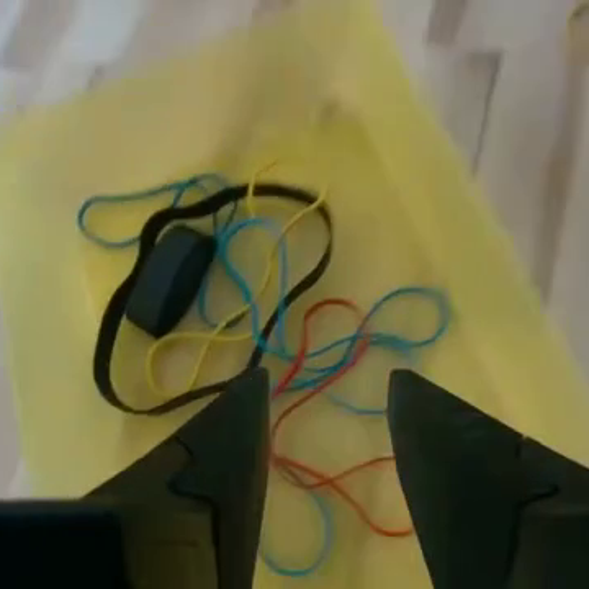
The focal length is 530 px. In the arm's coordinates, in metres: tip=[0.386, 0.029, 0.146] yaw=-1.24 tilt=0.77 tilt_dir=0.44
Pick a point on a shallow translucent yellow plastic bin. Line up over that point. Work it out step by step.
Shallow translucent yellow plastic bin: pixel (295, 92)
Where the gripper would land: (341, 465)
Error right in the image ~ -0.014 m
Error up in the image ~ 0.184 m
Image right, in the arm's axes = (cos(yaw), sin(yaw)) = (cos(-1.24), sin(-1.24)) = (0.325, -0.946)
Image up, in the arm's axes = (-sin(yaw), cos(yaw)) = (0.946, 0.325)
Move = error right * image right + error up * image up = -0.014 * (0.325, -0.946) + 0.184 * (0.946, 0.325) = (0.170, 0.073) m
Target = tip + move = (0.386, 0.029) + (0.170, 0.073) = (0.556, 0.102) m
Distance to move = sqrt(0.170**2 + 0.073**2) = 0.185 m
Already lined up (within 0.02 m)? 0.185 >= 0.02, so no
